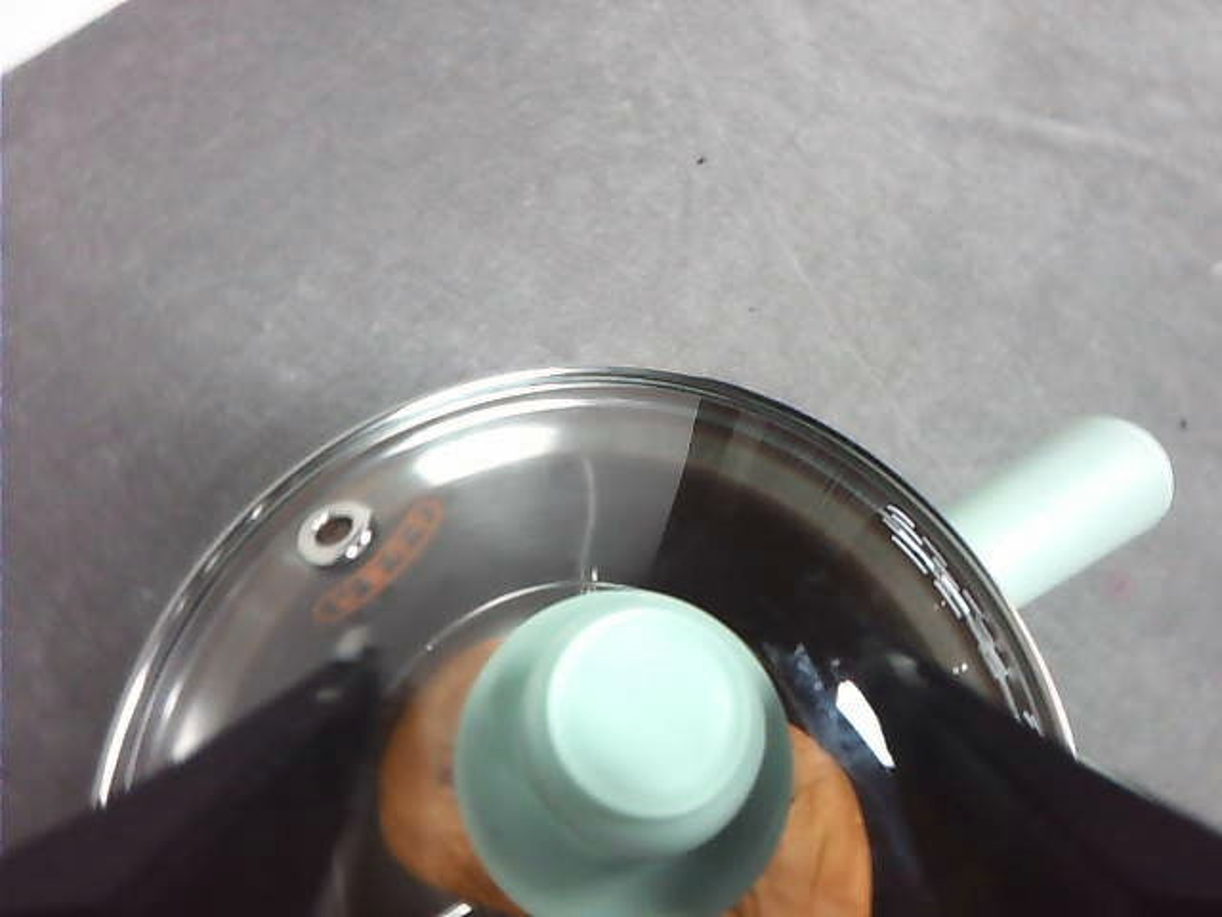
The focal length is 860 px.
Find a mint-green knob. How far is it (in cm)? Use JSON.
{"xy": [642, 719], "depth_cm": 10.5}
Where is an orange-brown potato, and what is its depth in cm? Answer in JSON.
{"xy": [820, 841], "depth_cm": 14.8}
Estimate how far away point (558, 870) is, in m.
0.107
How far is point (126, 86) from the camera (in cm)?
40.4
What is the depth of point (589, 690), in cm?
10.5
